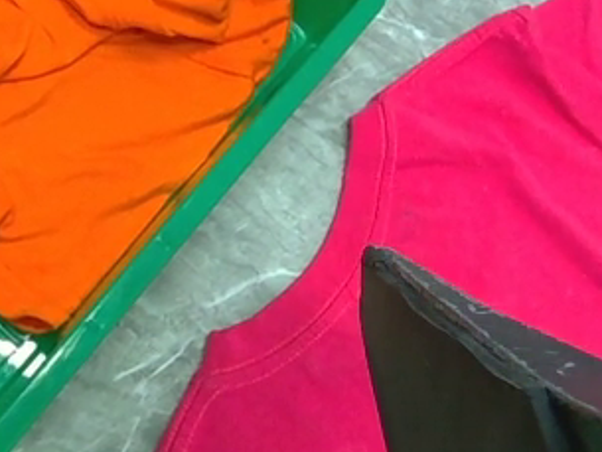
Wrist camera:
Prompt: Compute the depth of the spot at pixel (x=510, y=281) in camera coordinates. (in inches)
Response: 17.5 in.

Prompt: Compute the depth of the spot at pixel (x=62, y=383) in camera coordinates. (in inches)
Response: 10.7 in.

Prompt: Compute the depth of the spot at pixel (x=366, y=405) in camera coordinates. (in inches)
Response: 15.3 in.

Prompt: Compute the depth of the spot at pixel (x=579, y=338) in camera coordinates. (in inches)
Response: 17.9 in.

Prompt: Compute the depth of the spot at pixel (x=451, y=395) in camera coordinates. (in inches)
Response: 4.2 in.

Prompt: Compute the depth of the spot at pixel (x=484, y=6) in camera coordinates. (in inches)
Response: 19.5 in.

